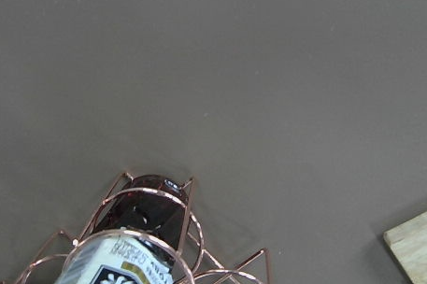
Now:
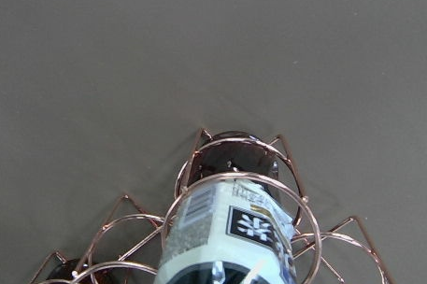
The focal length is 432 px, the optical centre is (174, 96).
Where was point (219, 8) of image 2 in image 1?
[132, 65]
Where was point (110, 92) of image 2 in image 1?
[41, 139]
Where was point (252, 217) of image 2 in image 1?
[118, 275]
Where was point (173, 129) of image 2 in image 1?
[99, 172]
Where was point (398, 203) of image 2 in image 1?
[308, 237]
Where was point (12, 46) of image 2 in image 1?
out of view
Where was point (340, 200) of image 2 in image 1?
[255, 235]
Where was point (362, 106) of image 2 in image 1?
[267, 151]
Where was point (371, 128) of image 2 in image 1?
[277, 170]
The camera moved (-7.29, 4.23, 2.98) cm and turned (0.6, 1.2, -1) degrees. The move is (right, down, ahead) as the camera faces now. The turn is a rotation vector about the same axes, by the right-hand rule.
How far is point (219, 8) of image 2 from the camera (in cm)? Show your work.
Same point in image 1: (132, 65)
Lens distortion: small
Corrected for the turn = (132, 65) rotated by (-0.6, -1.2, 1) degrees = (123, 69)
Shift in x = 123 - 219 = -96 px
Pixels from centre = 123 - 174 = -51 px
Depth = (focal length * move right - pixels from centre * move ahead) / shift = (432 * (-7.29) - (-51) * 2.98) / (-96) = (-3149.28 - (-151.98)) / (-96) = -2997.3 / (-96) = 31.2 cm
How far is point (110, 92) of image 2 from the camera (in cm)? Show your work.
Same point in image 1: (41, 139)
Lens distortion: small
Corrected for the turn = (41, 139) rotated by (-0.6, -1.2, 1) degrees = (30, 141)
Shift in x = 30 - 110 = -80 px
Pixels from centre = 30 - 174 = -144 px
Depth = (focal length * move right - pixels from centre * move ahead) / shift = (432 * (-7.29) - (-144) * 2.98) / (-80) = (-3149.28 - (-429.12)) / (-80) = -2720.16 / (-80) = 34.0 cm
